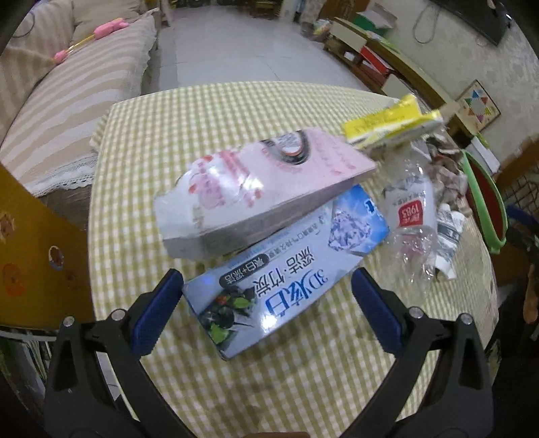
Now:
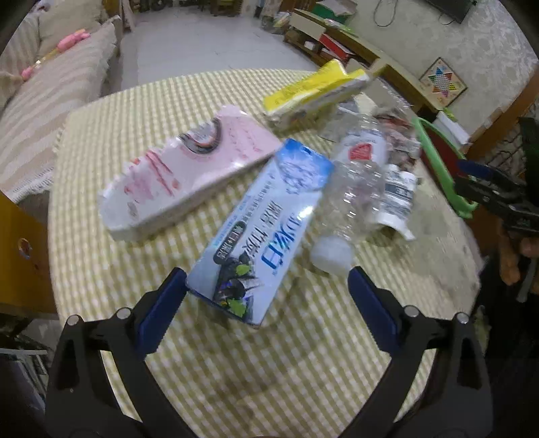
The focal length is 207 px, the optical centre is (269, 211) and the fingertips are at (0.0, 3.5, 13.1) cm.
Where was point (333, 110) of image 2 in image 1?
[404, 146]
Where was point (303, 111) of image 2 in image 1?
[384, 144]
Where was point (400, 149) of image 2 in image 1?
[451, 187]
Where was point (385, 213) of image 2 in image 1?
[434, 254]
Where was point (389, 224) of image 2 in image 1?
[436, 266]
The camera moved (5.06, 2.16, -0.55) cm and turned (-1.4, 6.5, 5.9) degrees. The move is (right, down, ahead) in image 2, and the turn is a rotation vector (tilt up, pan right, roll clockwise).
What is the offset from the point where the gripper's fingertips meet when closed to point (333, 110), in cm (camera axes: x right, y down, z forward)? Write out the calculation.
Match in image 1: (404, 146)
Lens distortion: too large to triangulate
Estimated depth ≈ 20.4 cm
Right of the camera ≈ 7.2 cm
Down from the camera ≈ -11.3 cm
From the fingertips = (right, down, depth) − fingertips = (7.2, -11.3, 20.4) − (0.0, 3.5, 13.1) = (7.2, -14.8, 7.3) cm
Between the fingers? no
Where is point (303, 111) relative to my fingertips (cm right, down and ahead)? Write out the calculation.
Match in image 1: (384, 144)
Lens distortion: too large to triangulate
Estimated depth ≈ 18.5 cm
Right of the camera ≈ 3.3 cm
Down from the camera ≈ -9.8 cm
From the fingertips = (right, down, depth) − fingertips = (3.3, -9.8, 18.5) − (0.0, 3.5, 13.1) = (3.3, -13.3, 5.4) cm
Between the fingers? no
